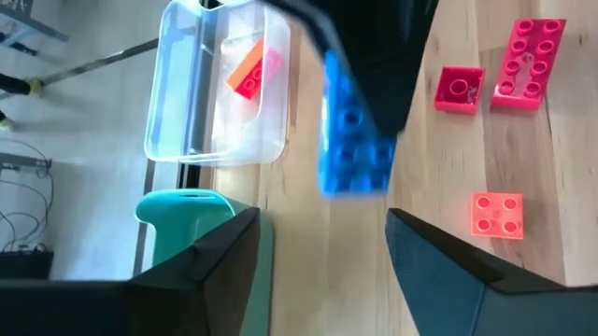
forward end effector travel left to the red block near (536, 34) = 14.8cm
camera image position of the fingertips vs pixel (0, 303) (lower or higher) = higher
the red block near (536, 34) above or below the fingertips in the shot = above
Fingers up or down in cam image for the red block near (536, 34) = up
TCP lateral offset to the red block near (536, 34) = right: 16.4cm
